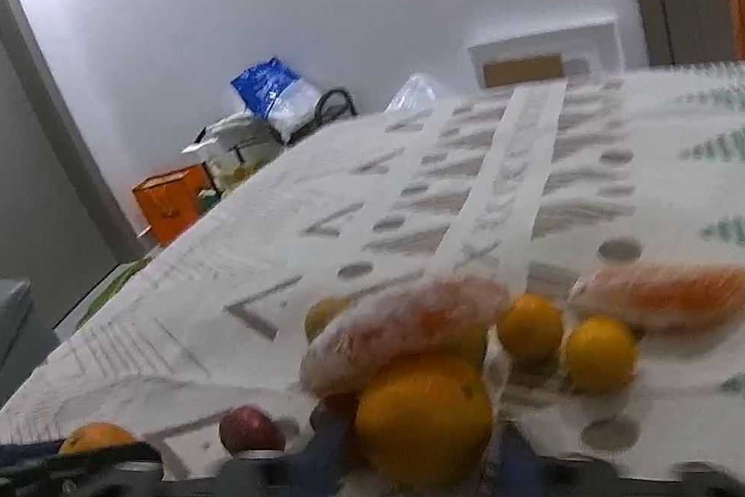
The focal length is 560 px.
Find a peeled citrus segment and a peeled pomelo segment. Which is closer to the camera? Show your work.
Peeled citrus segment: at (651, 296), depth ≈ 18.3 cm
Peeled pomelo segment: at (424, 317), depth ≈ 15.8 cm
Depths: 15.8 < 18.3
Closer: peeled pomelo segment
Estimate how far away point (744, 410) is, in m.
0.149
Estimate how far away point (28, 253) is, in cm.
215.0
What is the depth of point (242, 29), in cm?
183.2
